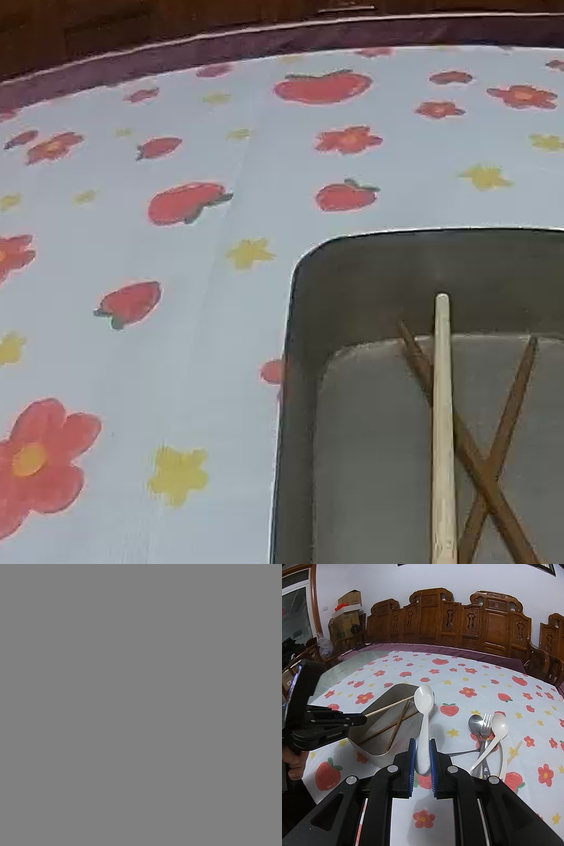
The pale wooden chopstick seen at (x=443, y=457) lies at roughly 0.147 metres from the camera.
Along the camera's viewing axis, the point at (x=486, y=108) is 0.470 metres out.
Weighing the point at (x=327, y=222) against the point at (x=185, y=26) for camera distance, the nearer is the point at (x=327, y=222).
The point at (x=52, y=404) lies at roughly 0.283 metres from the camera.
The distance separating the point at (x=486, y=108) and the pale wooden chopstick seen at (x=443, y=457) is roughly 0.384 metres.
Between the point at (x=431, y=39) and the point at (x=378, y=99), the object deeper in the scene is the point at (x=431, y=39).
